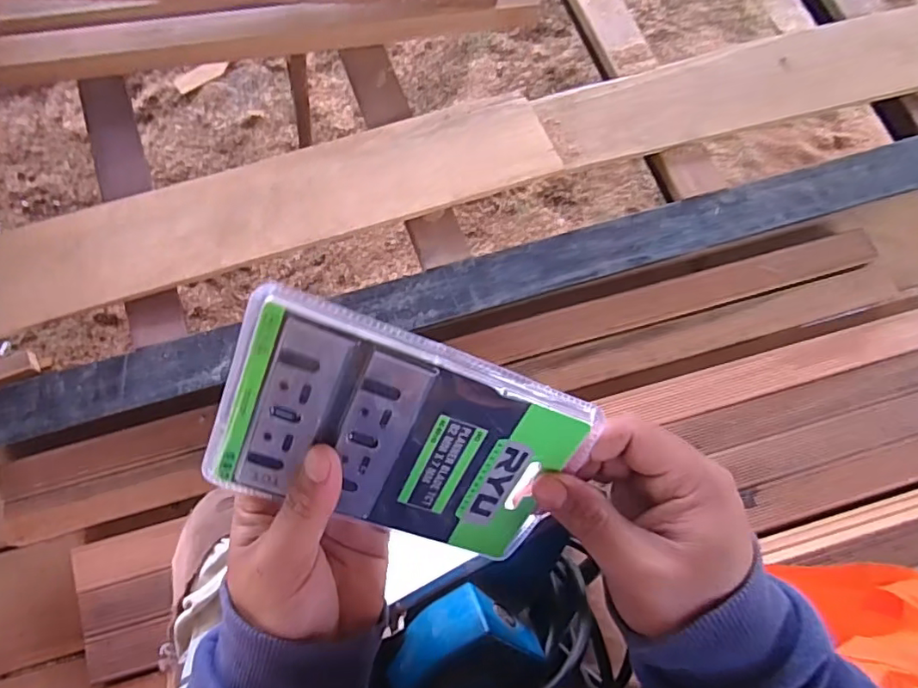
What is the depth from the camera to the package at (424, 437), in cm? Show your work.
Opposite edges: (233, 351), (589, 450)
Actual size parallel to the image plane ≈ 16.6 cm
Size in the image = √((589 - 233)² + (450 - 351)²) = 370 px
Focal length ≈ 560 px
Distance = focal length × actual size / size in the image = 560 × 16.6 / 370 = 25.1 cm
